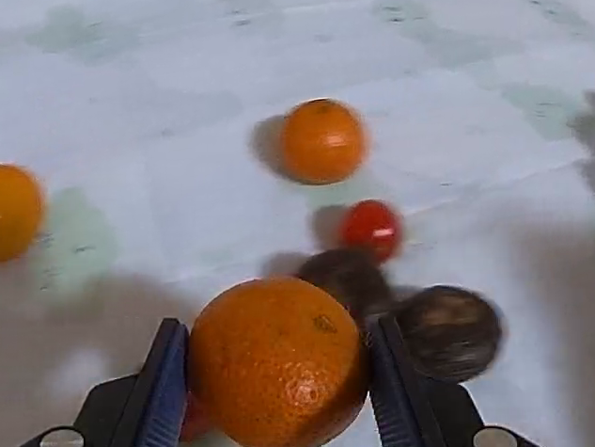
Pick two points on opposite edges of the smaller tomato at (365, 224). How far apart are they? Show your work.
Actual span ≈ 2.3 cm
Edge pixels: (345, 215), (399, 240)
Span in the image = √((399 - 345)² + (240 - 215)²) = 60 px
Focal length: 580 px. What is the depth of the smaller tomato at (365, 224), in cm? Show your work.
Distance from the camera = focal length · actual span / span in the image = 580 · 2.3 / 60 = 22.2 cm
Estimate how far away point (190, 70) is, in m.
0.32
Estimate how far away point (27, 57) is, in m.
0.33
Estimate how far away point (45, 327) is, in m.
0.20
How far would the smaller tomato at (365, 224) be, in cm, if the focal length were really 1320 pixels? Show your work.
Distance from the camera = focal length · actual span / span in the image = 1320 · 2.3 / 60 = 50.6 cm
